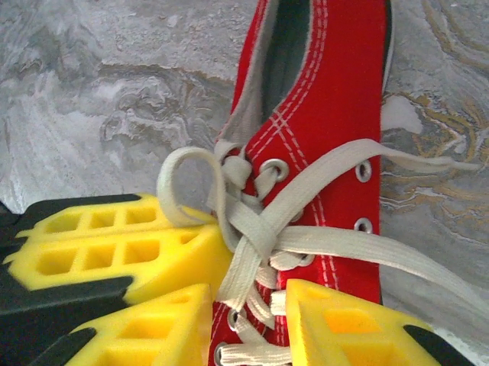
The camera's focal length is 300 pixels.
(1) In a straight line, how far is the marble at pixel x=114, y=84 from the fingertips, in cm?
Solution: 22.9
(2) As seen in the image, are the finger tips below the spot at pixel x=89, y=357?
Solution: no
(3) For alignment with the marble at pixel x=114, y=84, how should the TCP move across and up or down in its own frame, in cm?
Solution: left by 11.1, up by 4.1
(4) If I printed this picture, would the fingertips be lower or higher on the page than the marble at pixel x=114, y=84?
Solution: lower
